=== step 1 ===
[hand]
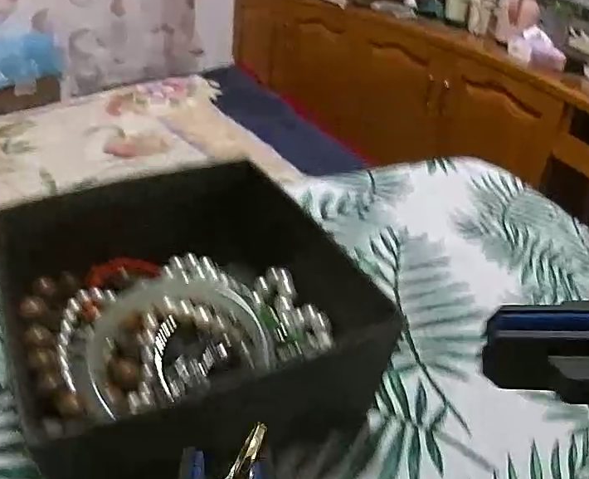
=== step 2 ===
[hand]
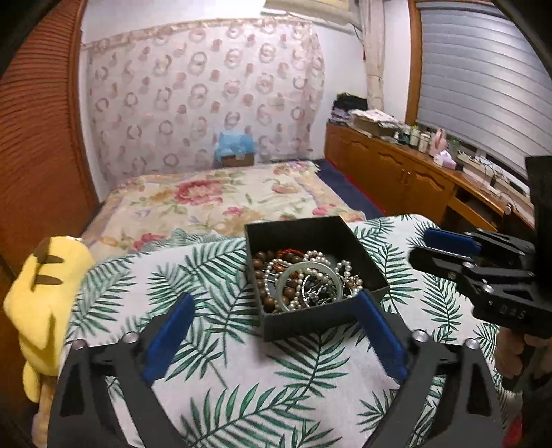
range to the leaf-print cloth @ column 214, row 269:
27 cm.
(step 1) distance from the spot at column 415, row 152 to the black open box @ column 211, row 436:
152 cm.
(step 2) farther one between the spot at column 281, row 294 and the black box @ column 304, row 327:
The spot at column 281, row 294.
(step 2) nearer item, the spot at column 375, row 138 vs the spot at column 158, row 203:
The spot at column 158, row 203.
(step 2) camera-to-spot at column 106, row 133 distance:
132 cm.
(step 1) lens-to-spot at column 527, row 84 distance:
122 cm.
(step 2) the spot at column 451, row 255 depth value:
11 cm.
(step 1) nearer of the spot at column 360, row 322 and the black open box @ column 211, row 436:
The black open box @ column 211, row 436.
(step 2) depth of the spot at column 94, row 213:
84 cm.
